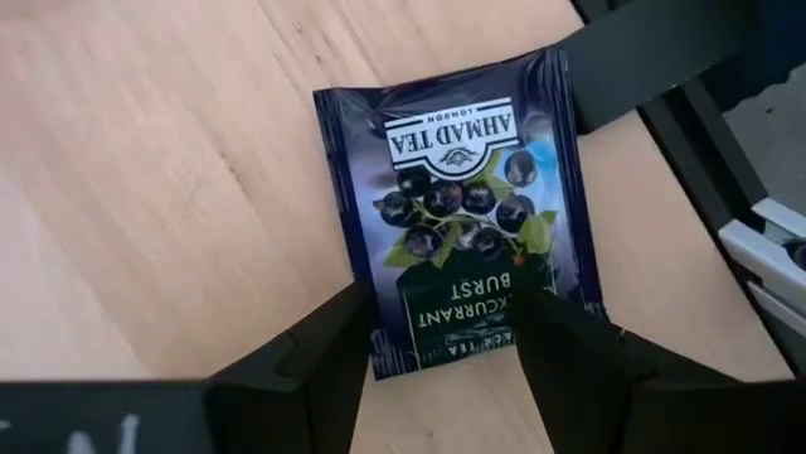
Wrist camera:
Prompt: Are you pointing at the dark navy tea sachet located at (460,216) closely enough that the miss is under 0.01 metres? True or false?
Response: false

